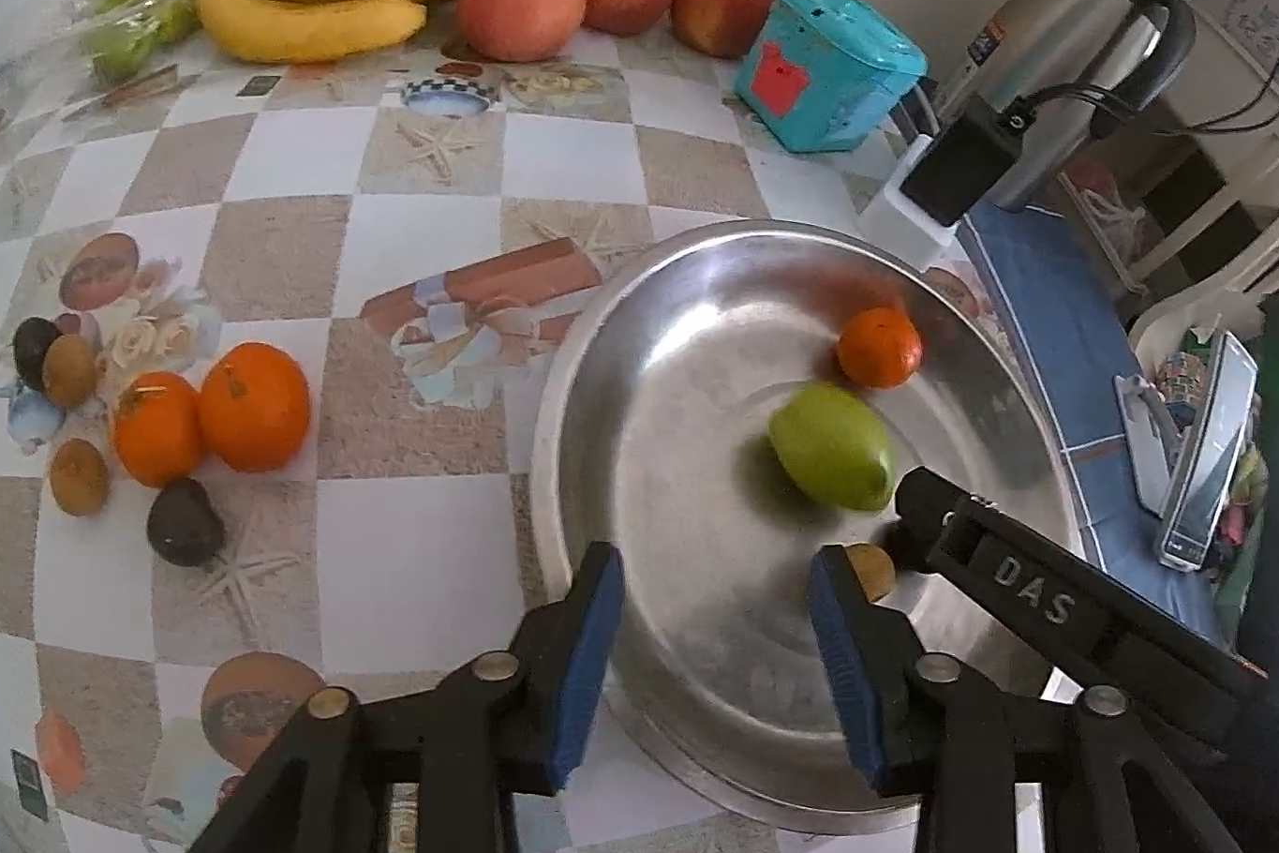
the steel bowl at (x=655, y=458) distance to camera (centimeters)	20.0
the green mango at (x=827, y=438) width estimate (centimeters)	5.0
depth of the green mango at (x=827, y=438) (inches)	7.6
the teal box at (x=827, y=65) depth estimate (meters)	0.265
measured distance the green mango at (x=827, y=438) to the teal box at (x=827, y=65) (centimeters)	20.7
